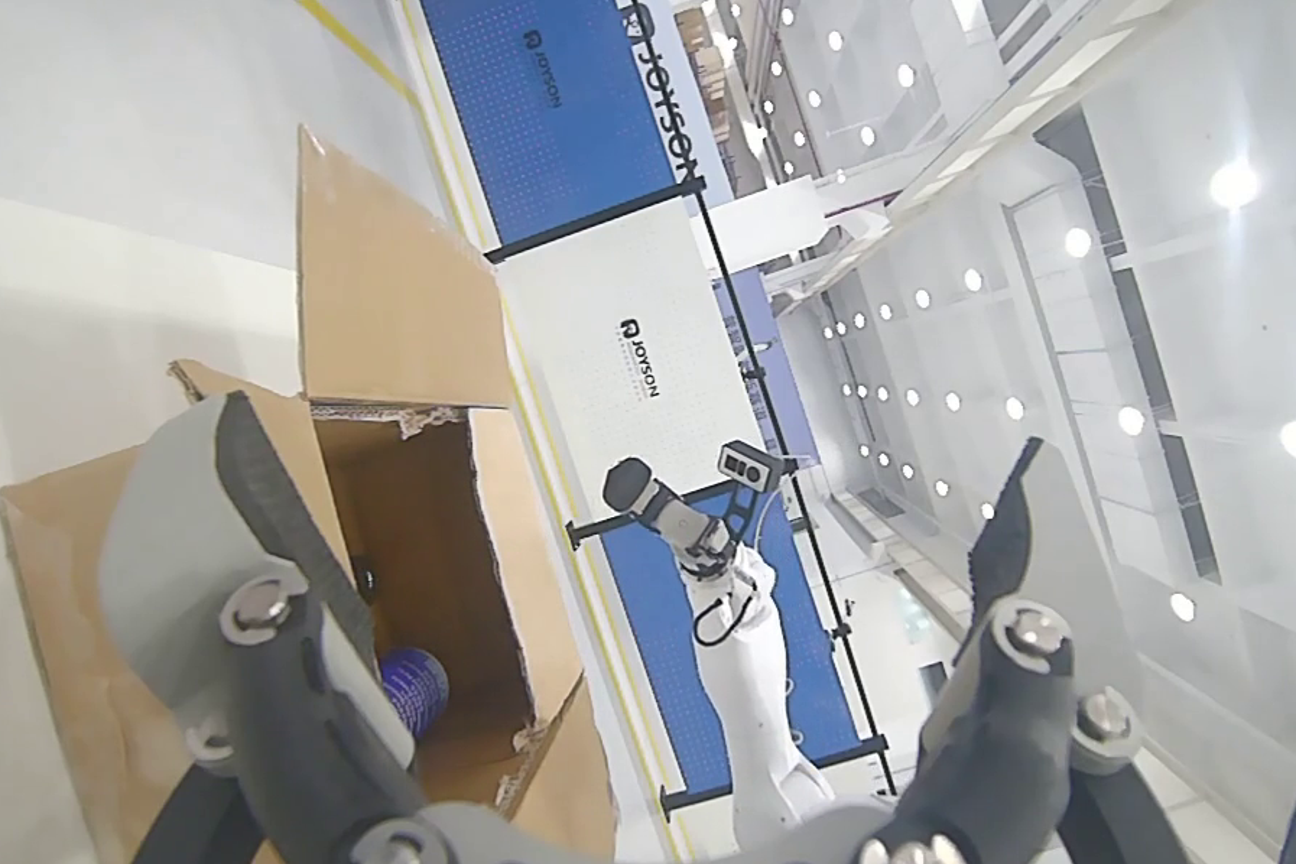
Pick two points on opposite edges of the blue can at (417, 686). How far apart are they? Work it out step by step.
Physical size ≈ 5.6 cm
Edge pixels: (397, 651), (437, 718)
Size in pixels = √((437 - 397)² + (718 - 651)²) = 78 px
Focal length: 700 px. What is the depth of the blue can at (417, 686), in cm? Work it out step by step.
Depth = focal length · physical size / size in pixels = 700 · 5.6 / 78 = 50.3 cm
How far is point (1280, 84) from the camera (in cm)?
362.8
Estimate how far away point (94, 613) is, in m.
0.291
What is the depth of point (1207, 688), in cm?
486.5
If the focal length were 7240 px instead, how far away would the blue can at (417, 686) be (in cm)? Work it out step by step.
Depth = focal length · physical size / size in pixels = 7240 · 5.6 / 78 = 519.8 cm
